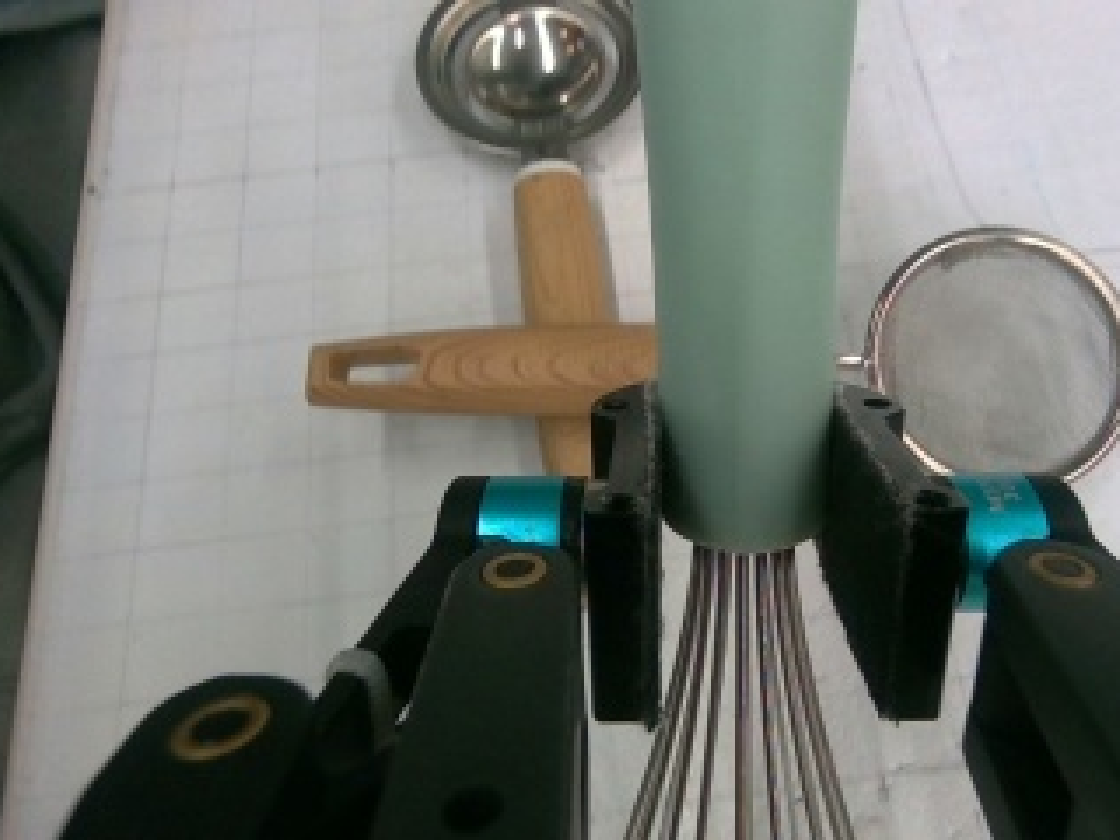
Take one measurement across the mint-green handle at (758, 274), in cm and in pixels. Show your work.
Actual size ≈ 2.1 cm
Edge pixels: (656, 274), (834, 274)
Size in the image = 834 - 656 = 178 px
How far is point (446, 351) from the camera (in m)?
0.182
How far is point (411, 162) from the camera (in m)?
0.242
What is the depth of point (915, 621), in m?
0.079
